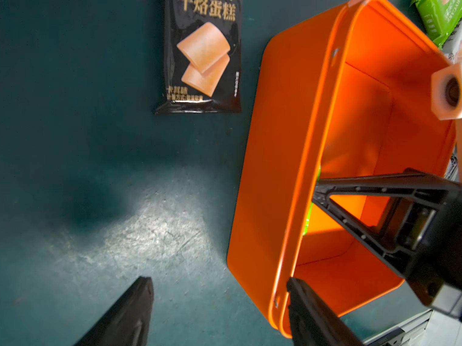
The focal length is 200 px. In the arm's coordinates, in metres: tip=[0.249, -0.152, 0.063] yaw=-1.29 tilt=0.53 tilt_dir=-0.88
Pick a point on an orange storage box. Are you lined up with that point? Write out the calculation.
Orange storage box: at (343, 116)
Where the gripper would land: (184, 236)
Error right in the picture ≈ 0.154 m
Error up in the picture ≈ 0.074 m
Picture right, in the arm's axes = (cos(yaw), sin(yaw)) = (cos(-1.29), sin(-1.29)) = (0.277, -0.961)
Picture up, in the arm's axes = (-sin(yaw), cos(yaw)) = (0.961, 0.277)
Move = error right × picture right + error up × picture up = 0.154 × (0.277, -0.961) + 0.074 × (0.961, 0.277) = (0.114, -0.127) m
New position = tip + move = (0.249, -0.152) + (0.114, -0.127) = (0.363, -0.279) m
Length of the move = √(0.114² + (-0.127)²) = 0.171 m
Lined up (within 0.02 m)? 0.171 ≥ 0.02, so no
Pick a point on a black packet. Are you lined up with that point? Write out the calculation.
Black packet: at (188, 14)
Where the gripper would land: (184, 236)
Error right in the picture ≈ 0.004 m
Error up in the picture ≈ 0.119 m
Picture right, in the arm's axes = (cos(yaw), sin(yaw)) = (cos(-1.29), sin(-1.29)) = (0.277, -0.961)
Picture up, in the arm's axes = (-sin(yaw), cos(yaw)) = (0.961, 0.277)
Move = error right × picture right + error up × picture up = 0.004 × (0.277, -0.961) + 0.119 × (0.961, 0.277) = (0.115, 0.029) m
New position = tip + move = (0.249, -0.152) + (0.115, 0.029) = (0.364, -0.123) m
Length of the move = √(0.115² + 0.029²) = 0.119 m
Lined up (within 0.02 m)? 0.119 ≥ 0.02, so no
